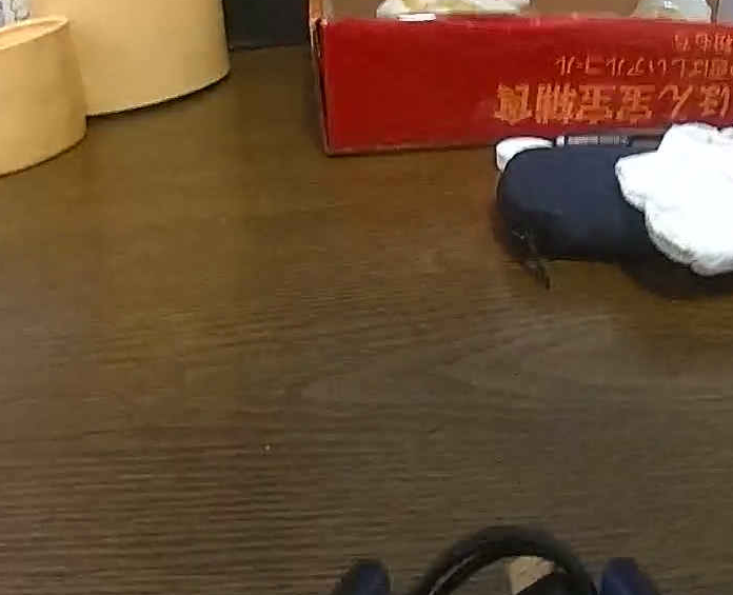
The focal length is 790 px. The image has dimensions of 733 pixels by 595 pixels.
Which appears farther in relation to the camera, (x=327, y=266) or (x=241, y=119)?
(x=241, y=119)

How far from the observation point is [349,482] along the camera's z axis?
0.657ft

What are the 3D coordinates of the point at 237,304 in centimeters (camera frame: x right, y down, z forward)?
(-4.6, 0.2, 28.0)

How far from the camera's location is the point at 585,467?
0.197 metres

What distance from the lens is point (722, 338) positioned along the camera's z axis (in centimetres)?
23.9

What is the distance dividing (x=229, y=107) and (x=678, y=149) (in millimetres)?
291

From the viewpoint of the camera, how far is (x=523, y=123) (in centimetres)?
39.4

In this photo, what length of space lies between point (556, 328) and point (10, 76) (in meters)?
0.339

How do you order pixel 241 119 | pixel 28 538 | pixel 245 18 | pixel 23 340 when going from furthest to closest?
pixel 245 18, pixel 241 119, pixel 23 340, pixel 28 538

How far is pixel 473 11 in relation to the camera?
0.506 metres

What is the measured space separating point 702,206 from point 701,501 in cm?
11.9

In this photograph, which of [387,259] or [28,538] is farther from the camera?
[387,259]

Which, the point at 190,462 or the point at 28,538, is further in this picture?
the point at 190,462

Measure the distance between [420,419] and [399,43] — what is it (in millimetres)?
217

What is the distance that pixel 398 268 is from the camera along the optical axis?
294 millimetres

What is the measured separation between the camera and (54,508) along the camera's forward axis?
20.0 cm

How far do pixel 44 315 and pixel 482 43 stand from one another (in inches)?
9.25

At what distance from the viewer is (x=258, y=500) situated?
0.647ft

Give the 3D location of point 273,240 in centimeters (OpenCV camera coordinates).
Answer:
(-3.8, -2.3, 32.0)

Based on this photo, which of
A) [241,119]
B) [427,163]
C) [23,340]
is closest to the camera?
[23,340]

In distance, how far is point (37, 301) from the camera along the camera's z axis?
11.76 inches

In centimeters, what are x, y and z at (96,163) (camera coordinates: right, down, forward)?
(-15.3, -7.7, 42.3)

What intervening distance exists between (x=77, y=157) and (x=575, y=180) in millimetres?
293
